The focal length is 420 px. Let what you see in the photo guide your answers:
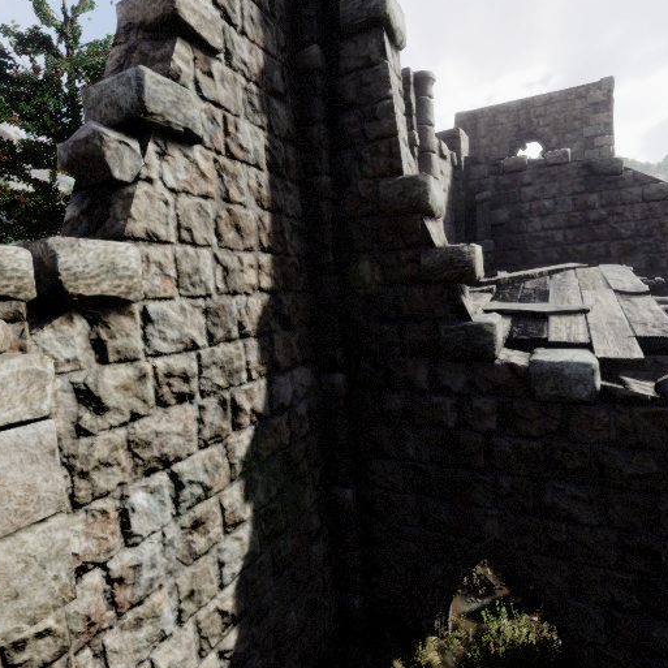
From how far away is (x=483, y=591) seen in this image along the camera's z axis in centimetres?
669

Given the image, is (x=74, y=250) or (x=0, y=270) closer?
(x=0, y=270)

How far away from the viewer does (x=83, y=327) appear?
9.67 ft

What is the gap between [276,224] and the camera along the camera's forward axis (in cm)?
500

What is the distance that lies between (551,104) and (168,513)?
20.0 metres

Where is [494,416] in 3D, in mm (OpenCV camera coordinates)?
(1949, 998, 5084)

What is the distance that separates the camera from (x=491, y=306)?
718cm

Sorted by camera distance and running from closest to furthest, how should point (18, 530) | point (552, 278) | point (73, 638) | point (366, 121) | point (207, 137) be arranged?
1. point (18, 530)
2. point (73, 638)
3. point (207, 137)
4. point (366, 121)
5. point (552, 278)

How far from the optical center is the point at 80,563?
291 cm

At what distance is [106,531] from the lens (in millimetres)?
3079

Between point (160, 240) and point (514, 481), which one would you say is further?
point (514, 481)

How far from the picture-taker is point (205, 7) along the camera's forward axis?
3.89m

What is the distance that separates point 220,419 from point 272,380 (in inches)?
35.6

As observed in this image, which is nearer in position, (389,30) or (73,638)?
(73,638)

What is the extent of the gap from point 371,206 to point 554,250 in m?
9.45

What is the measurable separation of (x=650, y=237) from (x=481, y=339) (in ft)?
32.7

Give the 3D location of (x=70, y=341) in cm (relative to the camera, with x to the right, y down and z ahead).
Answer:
(-180, 5, 287)

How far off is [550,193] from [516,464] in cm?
1040

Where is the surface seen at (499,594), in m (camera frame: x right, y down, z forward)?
(2.63, 4.15, 6.71)

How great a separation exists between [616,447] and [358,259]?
373 cm

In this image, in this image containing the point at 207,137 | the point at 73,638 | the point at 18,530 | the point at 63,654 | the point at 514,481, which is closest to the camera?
the point at 18,530

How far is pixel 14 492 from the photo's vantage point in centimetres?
186

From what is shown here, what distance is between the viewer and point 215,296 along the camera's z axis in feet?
13.4
